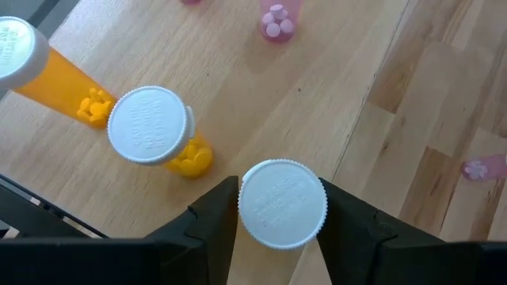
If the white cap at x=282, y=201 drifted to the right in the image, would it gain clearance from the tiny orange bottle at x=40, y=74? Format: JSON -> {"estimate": "yes"}
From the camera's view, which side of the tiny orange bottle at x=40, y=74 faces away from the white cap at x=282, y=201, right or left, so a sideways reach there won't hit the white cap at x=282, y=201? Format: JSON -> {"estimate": "left"}
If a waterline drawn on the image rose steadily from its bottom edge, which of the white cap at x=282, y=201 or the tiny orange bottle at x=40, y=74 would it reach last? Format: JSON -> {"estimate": "the tiny orange bottle"}
